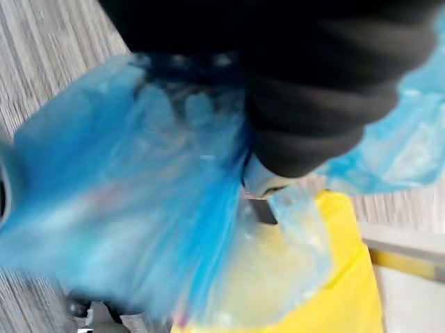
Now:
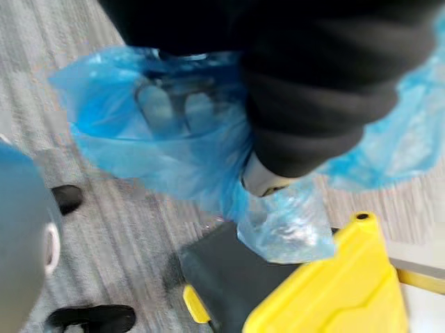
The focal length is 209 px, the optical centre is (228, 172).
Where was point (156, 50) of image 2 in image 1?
moved
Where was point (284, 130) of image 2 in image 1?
on the gripper
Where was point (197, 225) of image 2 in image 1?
hidden
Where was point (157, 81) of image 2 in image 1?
moved
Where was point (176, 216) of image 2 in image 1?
hidden
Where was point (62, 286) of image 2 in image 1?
hidden
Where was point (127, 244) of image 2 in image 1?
hidden
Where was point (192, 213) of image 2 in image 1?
hidden
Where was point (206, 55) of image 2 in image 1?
moved
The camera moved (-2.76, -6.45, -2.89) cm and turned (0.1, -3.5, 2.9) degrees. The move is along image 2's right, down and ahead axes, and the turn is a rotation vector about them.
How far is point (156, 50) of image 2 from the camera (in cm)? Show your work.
Same point in image 1: it moved, so can't triangulate
Estimated depth ≈ 8.4 cm
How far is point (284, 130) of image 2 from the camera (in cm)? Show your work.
Same point in image 1: it moves with the camera, so can't triangulate
Estimated depth ≈ 6.1 cm
